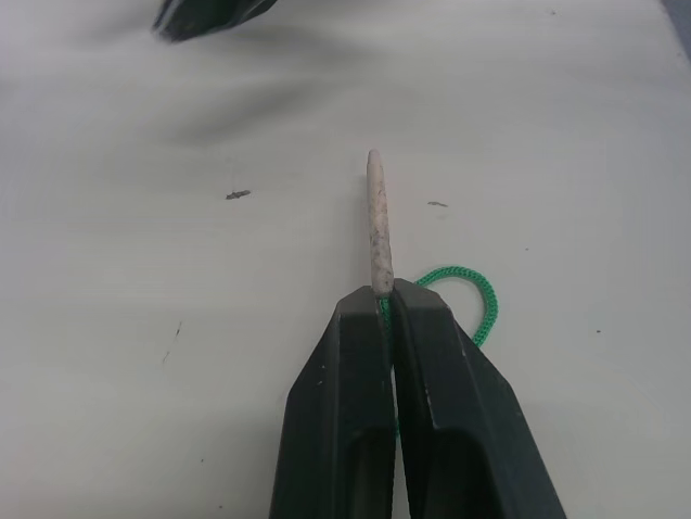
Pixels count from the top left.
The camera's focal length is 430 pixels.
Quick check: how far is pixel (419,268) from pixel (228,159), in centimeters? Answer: 7.4 cm
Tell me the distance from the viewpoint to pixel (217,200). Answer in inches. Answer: 5.3 in
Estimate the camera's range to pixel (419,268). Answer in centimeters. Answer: 11.8 cm
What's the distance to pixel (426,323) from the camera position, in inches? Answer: 2.8 in
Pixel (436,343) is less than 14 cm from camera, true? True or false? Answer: true
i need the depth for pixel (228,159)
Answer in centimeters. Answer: 14.3 cm
